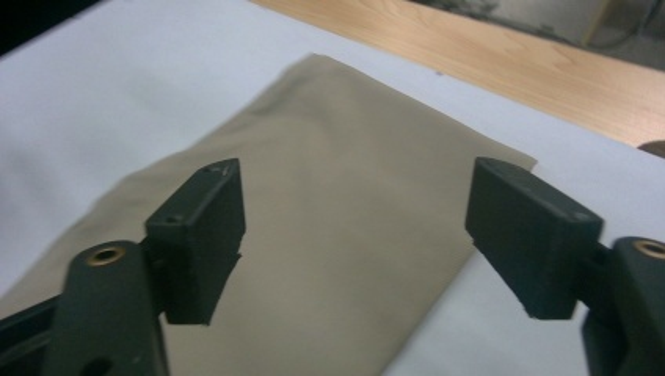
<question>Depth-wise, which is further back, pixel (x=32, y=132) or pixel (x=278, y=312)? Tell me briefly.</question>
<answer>Of pixel (x=32, y=132) and pixel (x=278, y=312), the one sitting further away is pixel (x=32, y=132).</answer>
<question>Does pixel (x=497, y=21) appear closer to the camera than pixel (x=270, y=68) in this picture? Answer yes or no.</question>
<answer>No.</answer>
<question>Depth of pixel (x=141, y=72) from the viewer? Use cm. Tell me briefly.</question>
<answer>From the lens, pixel (x=141, y=72) is about 30.9cm away.</answer>
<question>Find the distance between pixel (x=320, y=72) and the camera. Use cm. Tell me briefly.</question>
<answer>The distance from the camera to pixel (x=320, y=72) is 26.7cm.</answer>
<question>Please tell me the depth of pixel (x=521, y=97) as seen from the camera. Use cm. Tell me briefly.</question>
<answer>The distance from the camera to pixel (x=521, y=97) is 25.1cm.</answer>
